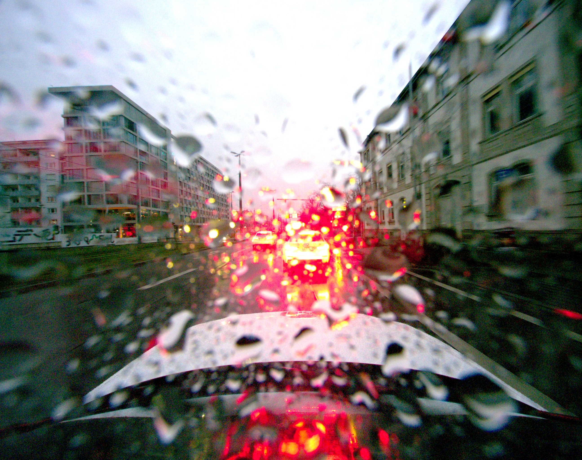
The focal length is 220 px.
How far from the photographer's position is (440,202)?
15087 mm

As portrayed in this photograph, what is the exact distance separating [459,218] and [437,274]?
24.7 ft

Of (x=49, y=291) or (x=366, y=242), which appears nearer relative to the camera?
(x=49, y=291)

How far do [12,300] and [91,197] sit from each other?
207 feet

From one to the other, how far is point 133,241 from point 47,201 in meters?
47.9

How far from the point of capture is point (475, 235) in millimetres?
11679

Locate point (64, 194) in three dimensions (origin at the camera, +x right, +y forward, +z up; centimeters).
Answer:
(-5495, 5194, 797)

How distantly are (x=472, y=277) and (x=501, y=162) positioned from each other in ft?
23.8

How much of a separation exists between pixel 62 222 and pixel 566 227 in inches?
3338

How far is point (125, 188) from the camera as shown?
52.5 m

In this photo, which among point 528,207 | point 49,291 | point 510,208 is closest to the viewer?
point 49,291

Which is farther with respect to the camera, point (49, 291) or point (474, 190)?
point (474, 190)

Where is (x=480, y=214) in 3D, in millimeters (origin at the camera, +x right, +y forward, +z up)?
(9644, 11345, 716)

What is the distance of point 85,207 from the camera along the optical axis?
51899 millimetres

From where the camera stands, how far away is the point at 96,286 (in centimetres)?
611

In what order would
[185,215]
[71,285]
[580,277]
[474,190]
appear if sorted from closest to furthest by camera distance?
[580,277]
[71,285]
[474,190]
[185,215]

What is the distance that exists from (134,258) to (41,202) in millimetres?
71903

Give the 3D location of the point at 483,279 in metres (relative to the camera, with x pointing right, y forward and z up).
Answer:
(5.28, 6.10, -1.40)

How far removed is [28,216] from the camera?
56185mm

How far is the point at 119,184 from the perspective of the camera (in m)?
51.9

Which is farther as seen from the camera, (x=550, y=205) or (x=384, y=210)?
(x=384, y=210)

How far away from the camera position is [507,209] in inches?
392

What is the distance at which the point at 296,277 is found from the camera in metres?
7.59
